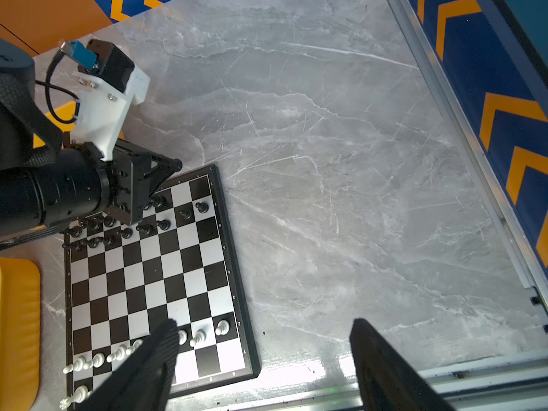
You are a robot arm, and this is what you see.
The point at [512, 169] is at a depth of 34 centimeters.
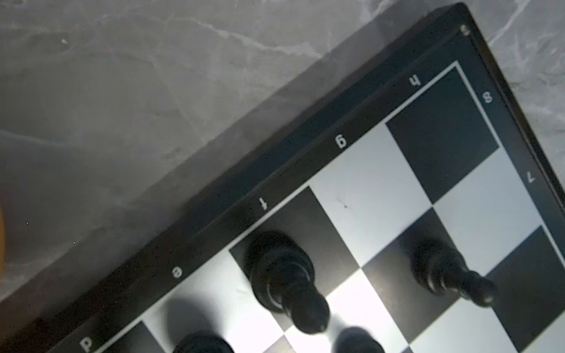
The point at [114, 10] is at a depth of 13 centimeters.
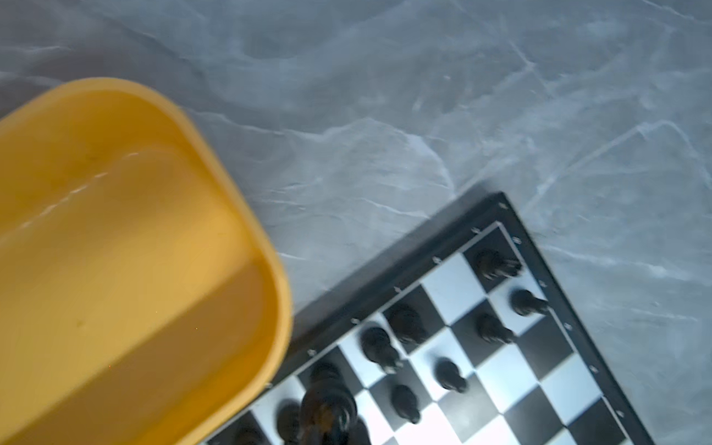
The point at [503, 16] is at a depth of 28 centimeters.
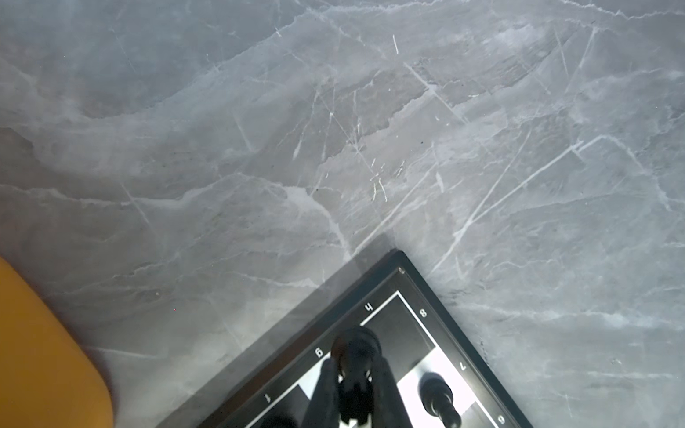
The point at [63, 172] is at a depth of 17 centimeters.
